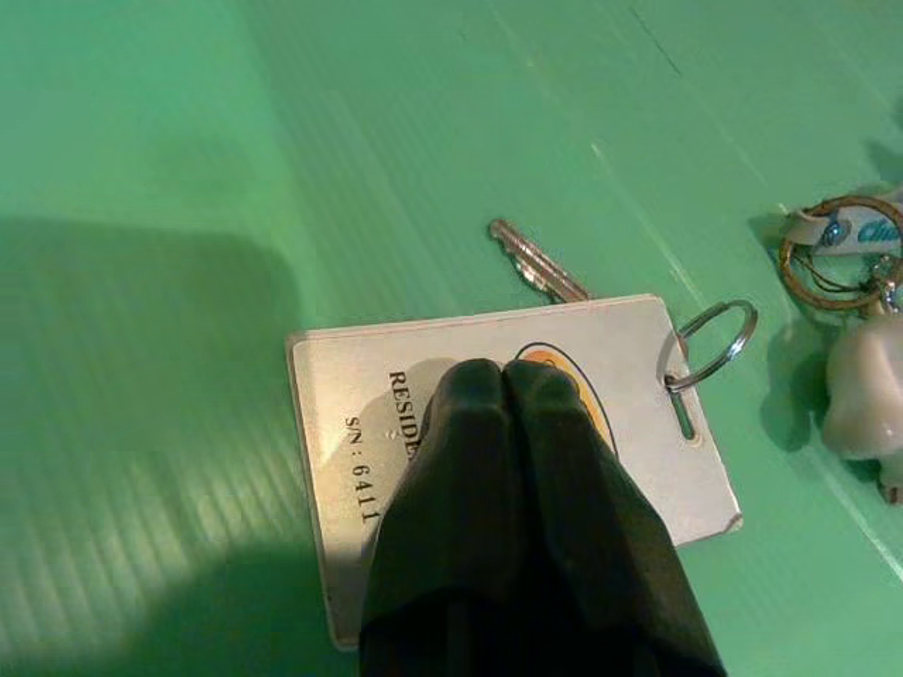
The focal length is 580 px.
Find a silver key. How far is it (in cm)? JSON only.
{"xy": [538, 268], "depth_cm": 14.0}
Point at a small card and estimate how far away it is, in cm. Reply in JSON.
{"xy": [364, 381], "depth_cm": 11.2}
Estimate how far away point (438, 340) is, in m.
0.122
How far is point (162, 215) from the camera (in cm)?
11.7
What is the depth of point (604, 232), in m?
0.155
